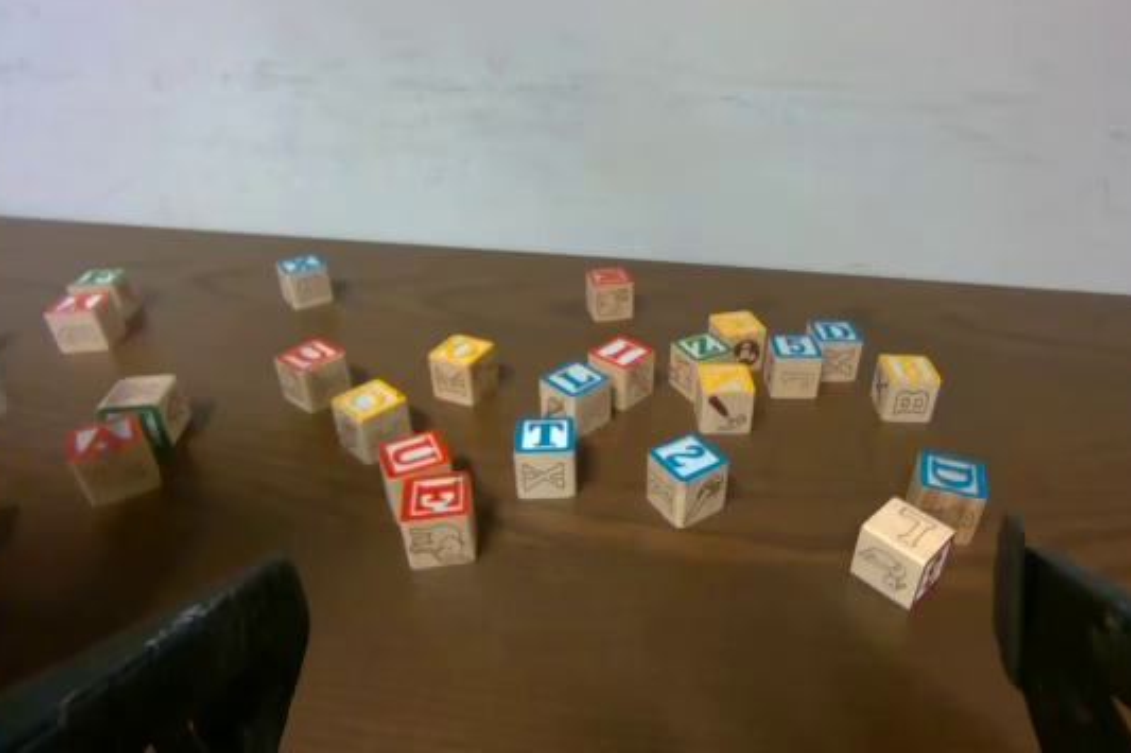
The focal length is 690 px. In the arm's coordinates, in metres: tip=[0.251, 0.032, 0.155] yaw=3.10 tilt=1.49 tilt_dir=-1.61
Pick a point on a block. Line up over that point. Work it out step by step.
Block: pixel (902, 537)
Where the gripper would land: below the image
Offset right in the image ≈ 0.110 m
Offset up in the image ≈ 0.161 m
Image right, in the arm's axes = (cos(yaw), sin(yaw)) = (cos(3.10), sin(3.10)) = (-0.999, 0.042)
Image up, in the arm's axes = (-sin(yaw), cos(yaw)) = (-0.042, -0.999)
Move = offset right × image right + offset up × image up = 0.110 × (-0.999, 0.042) + 0.161 × (-0.042, -0.999) = (-0.117, -0.156) m
Target = tip + move = (0.251, 0.032) + (-0.117, -0.156) = (0.134, -0.124) m
Distance to move = √((-0.117)² + (-0.156)²) = 0.195 m
Already lined up (within 0.02 m)? 0.195 ≥ 0.02, so no
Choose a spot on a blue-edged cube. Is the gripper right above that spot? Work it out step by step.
Blue-edged cube: pixel (945, 495)
Where the gripper would land: below the image
Offset right in the image ≈ 0.139 m
Offset up in the image ≈ 0.189 m
Image right, in the arm's axes = (cos(yaw), sin(yaw)) = (cos(3.10), sin(3.10)) = (-0.999, 0.042)
Image up, in the arm's axes = (-sin(yaw), cos(yaw)) = (-0.042, -0.999)
Move = offset right × image right + offset up × image up = 0.139 × (-0.999, 0.042) + 0.189 × (-0.042, -0.999) = (-0.147, -0.183) m
Target = tip + move = (0.251, 0.032) + (-0.147, -0.183) = (0.104, -0.151) m
Distance to move = √((-0.147)² + (-0.183)²) = 0.235 m
Lined up (within 0.02 m)? 0.235 ≥ 0.02, so no
